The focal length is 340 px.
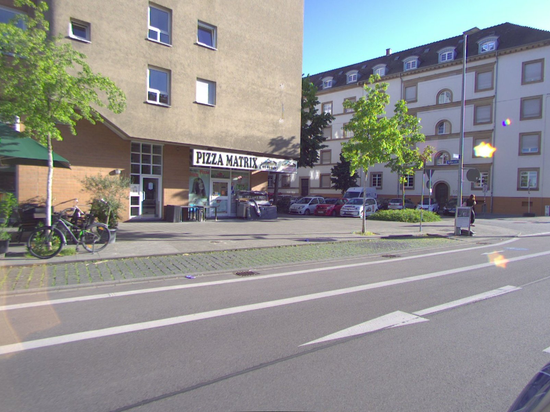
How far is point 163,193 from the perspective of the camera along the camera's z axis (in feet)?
56.7

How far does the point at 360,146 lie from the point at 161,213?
10327 millimetres

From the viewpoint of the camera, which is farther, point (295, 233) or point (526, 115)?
point (526, 115)

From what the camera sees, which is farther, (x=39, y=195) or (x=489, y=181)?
(x=489, y=181)

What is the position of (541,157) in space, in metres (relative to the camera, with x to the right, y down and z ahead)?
(23.93, -4.16, 30.53)

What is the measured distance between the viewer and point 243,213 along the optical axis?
19487 millimetres

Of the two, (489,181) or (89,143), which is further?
(489,181)

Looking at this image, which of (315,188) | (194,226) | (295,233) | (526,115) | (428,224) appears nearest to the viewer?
(295,233)

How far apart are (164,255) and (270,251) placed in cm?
297

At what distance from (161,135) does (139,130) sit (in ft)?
3.40

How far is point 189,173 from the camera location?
18383mm

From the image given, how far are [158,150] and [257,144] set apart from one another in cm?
527

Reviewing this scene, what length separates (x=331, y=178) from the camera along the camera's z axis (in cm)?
4094

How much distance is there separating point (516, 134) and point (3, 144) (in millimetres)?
37754

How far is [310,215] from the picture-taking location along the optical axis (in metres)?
24.0

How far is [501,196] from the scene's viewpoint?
107 feet

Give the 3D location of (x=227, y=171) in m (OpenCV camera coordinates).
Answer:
(-2.78, -1.93, 19.87)

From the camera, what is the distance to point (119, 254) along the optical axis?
862 centimetres

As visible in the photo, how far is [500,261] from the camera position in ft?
29.6

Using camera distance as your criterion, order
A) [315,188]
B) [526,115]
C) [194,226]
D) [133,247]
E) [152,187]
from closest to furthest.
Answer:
1. [133,247]
2. [194,226]
3. [152,187]
4. [526,115]
5. [315,188]

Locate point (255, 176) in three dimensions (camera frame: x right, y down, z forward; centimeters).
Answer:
(-118, -172, 2081)

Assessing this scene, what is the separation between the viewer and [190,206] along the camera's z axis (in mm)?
17281

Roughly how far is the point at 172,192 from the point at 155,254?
9.07m
